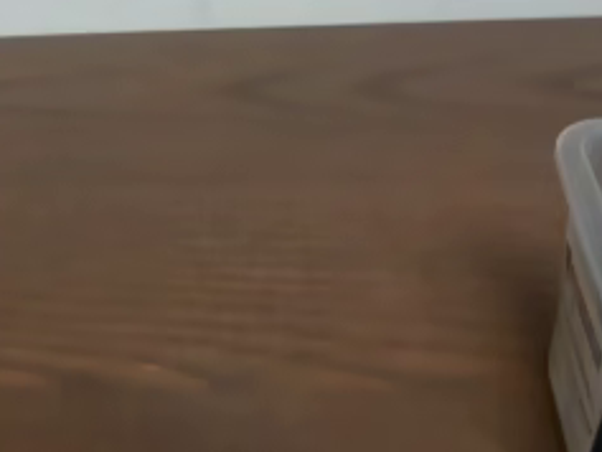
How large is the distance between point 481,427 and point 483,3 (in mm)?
373

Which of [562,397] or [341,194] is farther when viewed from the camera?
[341,194]

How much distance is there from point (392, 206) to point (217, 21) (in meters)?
0.247

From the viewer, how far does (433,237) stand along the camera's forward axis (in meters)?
0.402

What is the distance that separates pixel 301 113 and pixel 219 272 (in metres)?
0.154

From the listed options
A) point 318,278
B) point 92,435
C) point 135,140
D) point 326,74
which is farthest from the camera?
point 326,74

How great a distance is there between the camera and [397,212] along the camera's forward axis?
0.417m

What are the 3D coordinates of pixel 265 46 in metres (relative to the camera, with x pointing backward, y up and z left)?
(-0.572, 0.125, 0.026)

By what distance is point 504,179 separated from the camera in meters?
0.444

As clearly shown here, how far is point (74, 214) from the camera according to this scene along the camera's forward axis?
41.2cm

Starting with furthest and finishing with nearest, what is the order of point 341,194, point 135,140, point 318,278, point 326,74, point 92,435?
point 326,74, point 135,140, point 341,194, point 318,278, point 92,435

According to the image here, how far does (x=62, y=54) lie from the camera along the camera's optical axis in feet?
1.857

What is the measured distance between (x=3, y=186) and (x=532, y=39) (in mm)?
366

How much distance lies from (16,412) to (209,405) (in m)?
0.074

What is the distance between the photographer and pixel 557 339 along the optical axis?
329 mm

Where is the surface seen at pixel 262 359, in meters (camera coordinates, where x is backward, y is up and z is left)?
(-0.335, -0.053, 0.016)

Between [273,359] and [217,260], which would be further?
[217,260]

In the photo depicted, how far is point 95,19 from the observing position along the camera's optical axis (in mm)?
588

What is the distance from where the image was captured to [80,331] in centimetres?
34.4

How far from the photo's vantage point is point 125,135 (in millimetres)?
474

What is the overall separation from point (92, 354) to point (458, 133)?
249mm

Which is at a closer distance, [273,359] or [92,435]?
[92,435]

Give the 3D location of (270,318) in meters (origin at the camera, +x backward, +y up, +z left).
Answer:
(-0.354, -0.039, 0.014)
